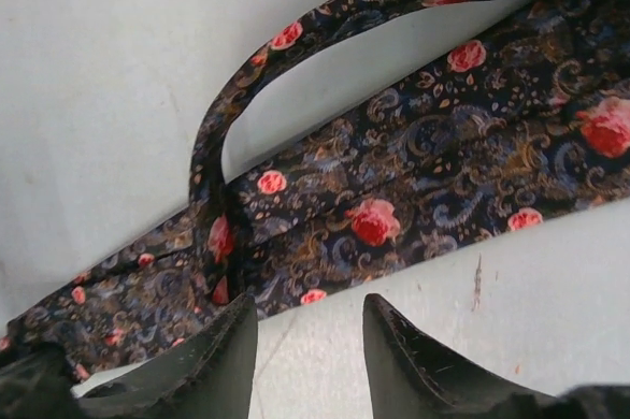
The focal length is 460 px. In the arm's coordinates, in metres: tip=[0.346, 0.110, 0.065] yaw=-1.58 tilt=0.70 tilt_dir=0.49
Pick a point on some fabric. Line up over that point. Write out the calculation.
Fabric: at (589, 106)
Where the gripper would land: (351, 262)
Gap right in the picture ≈ 0.078 m
Gap up in the picture ≈ 0.060 m
Picture right, in the arm's axes = (cos(yaw), sin(yaw)) = (cos(-1.58), sin(-1.58)) = (-0.009, -1.000)
Picture up, in the arm's axes = (-sin(yaw), cos(yaw)) = (1.000, -0.009)
Move = gap right × picture right + gap up × picture up = 0.078 × (-0.009, -1.000) + 0.060 × (1.000, -0.009) = (0.059, -0.079) m
Goal = tip + move = (0.346, 0.110) + (0.059, -0.079) = (0.405, 0.031) m
Distance to move = √(0.059² + (-0.079)²) = 0.099 m
Lined up already (within 0.02 m)? 0.099 ≥ 0.02, so no
